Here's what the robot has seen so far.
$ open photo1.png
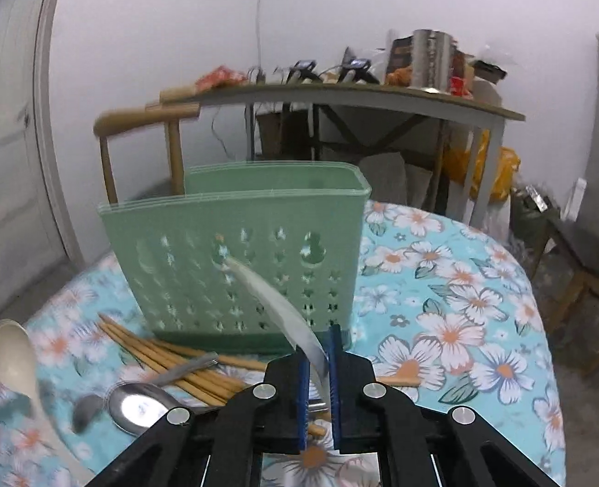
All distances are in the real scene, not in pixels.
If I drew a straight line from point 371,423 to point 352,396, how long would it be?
Close to 1 cm.
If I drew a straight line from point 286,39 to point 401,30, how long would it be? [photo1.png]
Best guess: 89 cm.
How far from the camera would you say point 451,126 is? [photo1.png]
It's about 127 cm away.
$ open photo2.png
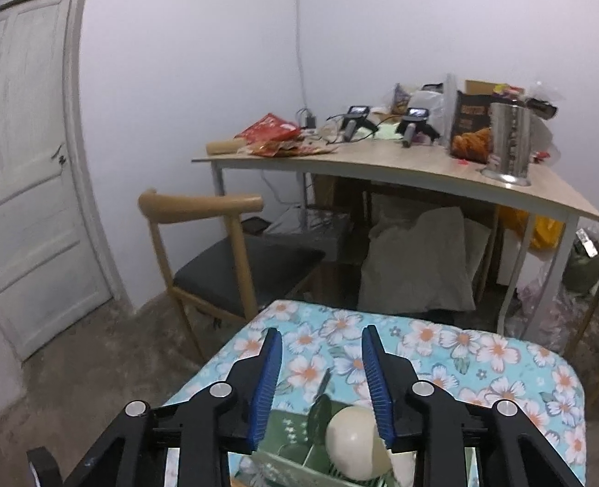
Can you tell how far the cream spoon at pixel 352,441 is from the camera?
Around 15 cm.
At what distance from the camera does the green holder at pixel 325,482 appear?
About 14 cm from the camera.
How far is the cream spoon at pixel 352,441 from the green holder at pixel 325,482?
Roughly 4 cm in a straight line.
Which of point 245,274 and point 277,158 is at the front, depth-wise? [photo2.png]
Point 245,274, by the look of it.
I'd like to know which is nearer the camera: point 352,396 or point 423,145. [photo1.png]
I'd say point 352,396.
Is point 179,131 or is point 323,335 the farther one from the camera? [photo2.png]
point 179,131
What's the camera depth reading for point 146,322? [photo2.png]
Depth: 127 cm.
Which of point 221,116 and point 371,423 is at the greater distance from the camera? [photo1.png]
That would be point 221,116.
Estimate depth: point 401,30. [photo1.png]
Depth: 140 cm.
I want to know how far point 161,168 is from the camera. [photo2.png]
Estimated at 136 cm.
